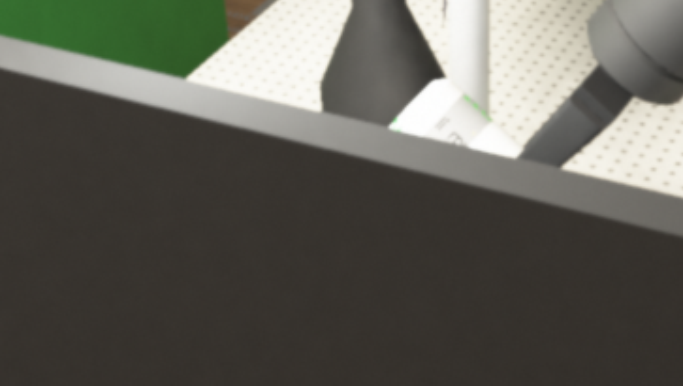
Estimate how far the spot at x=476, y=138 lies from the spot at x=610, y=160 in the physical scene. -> about 36.2 cm
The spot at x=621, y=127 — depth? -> about 115.1 cm
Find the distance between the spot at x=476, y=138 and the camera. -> about 77.6 cm
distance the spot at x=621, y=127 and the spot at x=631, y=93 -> about 45.7 cm
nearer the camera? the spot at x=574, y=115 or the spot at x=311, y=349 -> the spot at x=311, y=349
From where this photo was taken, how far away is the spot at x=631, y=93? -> about 70.1 cm
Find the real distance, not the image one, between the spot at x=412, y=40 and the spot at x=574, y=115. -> about 16.6 cm
